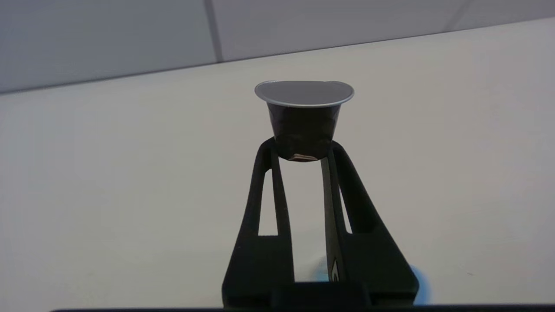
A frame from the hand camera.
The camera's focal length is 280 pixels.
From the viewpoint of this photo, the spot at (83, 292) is 31.8cm away.
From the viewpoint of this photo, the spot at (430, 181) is 39.0cm away.
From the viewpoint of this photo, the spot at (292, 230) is 35.5cm away.
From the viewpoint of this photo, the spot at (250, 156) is 39.1cm away.
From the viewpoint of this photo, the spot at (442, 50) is 48.6cm away.
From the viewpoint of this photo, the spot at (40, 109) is 40.2cm away.
